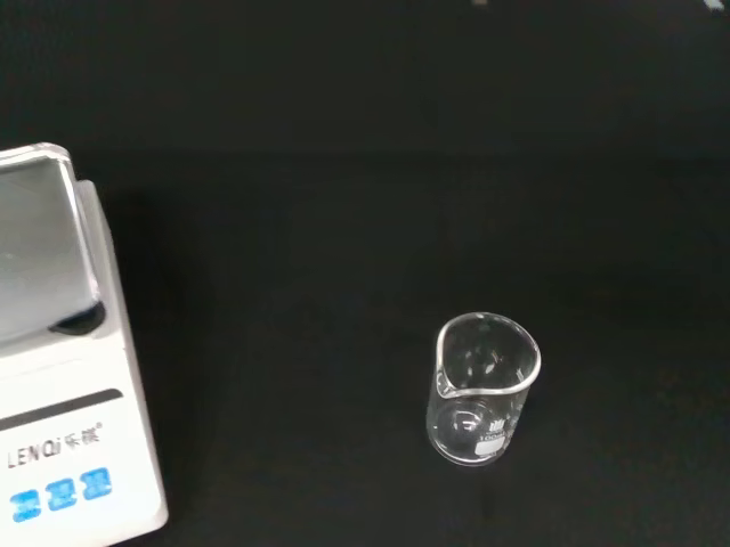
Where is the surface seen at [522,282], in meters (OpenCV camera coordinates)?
(0.110, 0.005, 0.494)

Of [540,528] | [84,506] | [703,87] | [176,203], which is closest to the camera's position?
[84,506]

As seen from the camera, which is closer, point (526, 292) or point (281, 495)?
point (281, 495)

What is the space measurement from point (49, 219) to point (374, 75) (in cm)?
36.3

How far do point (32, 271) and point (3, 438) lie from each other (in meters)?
0.092

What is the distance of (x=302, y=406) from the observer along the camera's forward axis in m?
0.415

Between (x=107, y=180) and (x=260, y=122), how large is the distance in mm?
140

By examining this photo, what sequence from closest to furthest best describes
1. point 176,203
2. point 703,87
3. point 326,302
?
point 326,302, point 176,203, point 703,87

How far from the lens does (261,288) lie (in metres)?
0.478

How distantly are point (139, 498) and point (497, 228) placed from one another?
1.045ft

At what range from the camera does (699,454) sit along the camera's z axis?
0.406 metres

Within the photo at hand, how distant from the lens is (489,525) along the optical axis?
370mm

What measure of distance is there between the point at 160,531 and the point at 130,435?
5.5 centimetres

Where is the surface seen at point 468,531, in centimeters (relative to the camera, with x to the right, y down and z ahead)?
(5.2, 13.5, 36.8)

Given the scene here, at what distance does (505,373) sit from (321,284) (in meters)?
0.158

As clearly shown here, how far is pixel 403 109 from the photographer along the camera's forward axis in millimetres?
635

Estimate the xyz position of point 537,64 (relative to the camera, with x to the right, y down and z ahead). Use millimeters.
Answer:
(170, -211, 702)

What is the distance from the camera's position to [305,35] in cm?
71.9

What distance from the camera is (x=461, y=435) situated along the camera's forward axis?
14.66 inches

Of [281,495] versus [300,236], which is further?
[300,236]

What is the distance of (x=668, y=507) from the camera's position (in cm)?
38.2

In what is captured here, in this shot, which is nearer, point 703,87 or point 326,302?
point 326,302

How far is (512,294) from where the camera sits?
48.5 cm
